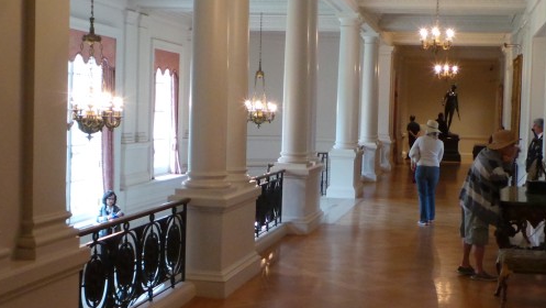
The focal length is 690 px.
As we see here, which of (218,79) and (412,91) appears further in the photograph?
(412,91)

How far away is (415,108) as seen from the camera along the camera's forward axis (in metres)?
29.4

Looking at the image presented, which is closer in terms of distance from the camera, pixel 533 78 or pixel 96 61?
pixel 533 78

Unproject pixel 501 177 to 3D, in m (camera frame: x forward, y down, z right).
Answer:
(6.91, 0.24, 2.32)

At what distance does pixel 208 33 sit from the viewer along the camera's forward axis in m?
6.44

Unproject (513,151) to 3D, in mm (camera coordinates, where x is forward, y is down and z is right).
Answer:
(7167, -29, 2544)

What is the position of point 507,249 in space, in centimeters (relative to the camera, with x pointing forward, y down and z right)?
(629, 88, 216)

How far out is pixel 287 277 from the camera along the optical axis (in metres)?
7.26

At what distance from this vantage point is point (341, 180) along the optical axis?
46.1ft

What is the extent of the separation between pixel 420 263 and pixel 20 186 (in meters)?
5.50

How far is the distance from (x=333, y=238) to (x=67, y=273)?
6023 millimetres

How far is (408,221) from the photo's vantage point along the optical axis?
1116 centimetres

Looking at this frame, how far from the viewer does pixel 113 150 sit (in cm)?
1488

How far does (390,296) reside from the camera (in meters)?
6.54

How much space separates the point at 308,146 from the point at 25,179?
6.93 metres

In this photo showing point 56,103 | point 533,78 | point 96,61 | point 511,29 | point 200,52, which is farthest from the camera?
point 511,29

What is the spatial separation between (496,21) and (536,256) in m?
11.2

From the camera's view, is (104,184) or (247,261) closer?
(247,261)

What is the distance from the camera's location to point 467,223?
728 centimetres

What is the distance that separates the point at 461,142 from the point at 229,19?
23.8 m

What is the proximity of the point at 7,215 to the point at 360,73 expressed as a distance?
48.3ft

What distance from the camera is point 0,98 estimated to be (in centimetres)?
339

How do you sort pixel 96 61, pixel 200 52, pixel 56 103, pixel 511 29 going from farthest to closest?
pixel 511 29 > pixel 96 61 > pixel 200 52 > pixel 56 103
